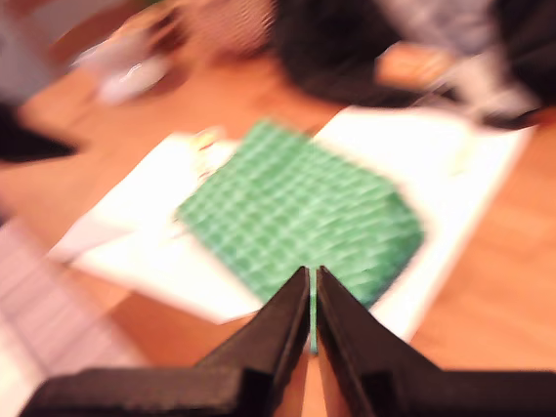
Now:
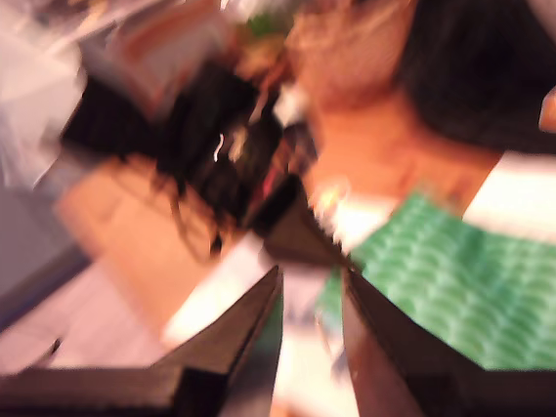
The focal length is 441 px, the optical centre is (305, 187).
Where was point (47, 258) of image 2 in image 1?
out of view
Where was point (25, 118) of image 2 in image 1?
out of view
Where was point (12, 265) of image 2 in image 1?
out of view
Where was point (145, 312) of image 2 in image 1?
[39, 236]
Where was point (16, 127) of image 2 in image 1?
out of view
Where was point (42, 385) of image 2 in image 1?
on the gripper
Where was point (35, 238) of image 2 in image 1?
out of view
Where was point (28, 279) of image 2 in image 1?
out of view
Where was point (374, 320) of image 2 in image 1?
on the gripper
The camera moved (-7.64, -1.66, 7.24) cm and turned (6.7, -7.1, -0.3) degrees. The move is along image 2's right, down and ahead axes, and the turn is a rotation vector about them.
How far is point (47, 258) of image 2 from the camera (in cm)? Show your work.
Match in image 1: out of view, so can't triangulate
Depth by eye ≈ 233.7 cm
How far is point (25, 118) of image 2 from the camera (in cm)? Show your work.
Match in image 1: out of view, so can't triangulate
Depth by eye ≈ 29.9 cm
